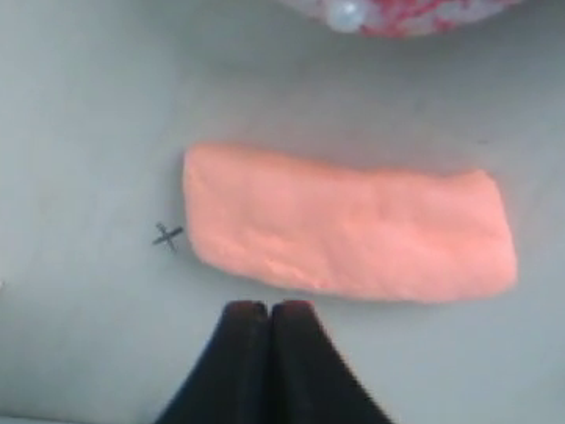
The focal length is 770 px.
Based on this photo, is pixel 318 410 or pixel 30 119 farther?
pixel 30 119

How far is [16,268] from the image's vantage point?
0.225 meters

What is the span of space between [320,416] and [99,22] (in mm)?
119

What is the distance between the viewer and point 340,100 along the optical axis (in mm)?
169

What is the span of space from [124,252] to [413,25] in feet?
0.393

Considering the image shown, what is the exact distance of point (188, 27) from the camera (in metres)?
0.169

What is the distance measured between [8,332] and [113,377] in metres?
0.036

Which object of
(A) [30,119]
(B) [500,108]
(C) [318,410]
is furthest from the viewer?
(A) [30,119]

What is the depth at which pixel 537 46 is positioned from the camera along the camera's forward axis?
151 millimetres

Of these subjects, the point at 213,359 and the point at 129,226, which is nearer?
the point at 213,359

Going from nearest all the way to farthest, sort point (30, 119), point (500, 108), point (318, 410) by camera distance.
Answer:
point (318, 410)
point (500, 108)
point (30, 119)

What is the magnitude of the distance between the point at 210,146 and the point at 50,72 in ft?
0.143

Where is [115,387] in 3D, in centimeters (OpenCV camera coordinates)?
(-5.2, 5.4, 24.3)

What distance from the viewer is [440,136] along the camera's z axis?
0.550ft

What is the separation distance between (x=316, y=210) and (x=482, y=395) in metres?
0.072

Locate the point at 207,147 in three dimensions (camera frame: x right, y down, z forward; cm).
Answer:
(-1.8, -1.5, 18.1)

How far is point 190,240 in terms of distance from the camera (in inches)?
7.34

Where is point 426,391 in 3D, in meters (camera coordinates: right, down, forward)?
(0.038, 0.047, 0.210)

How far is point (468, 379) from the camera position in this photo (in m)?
0.204

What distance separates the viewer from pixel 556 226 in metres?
0.173

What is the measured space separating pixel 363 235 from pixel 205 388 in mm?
84

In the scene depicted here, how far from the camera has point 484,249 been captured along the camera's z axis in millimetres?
167

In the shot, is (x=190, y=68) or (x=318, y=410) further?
(x=190, y=68)
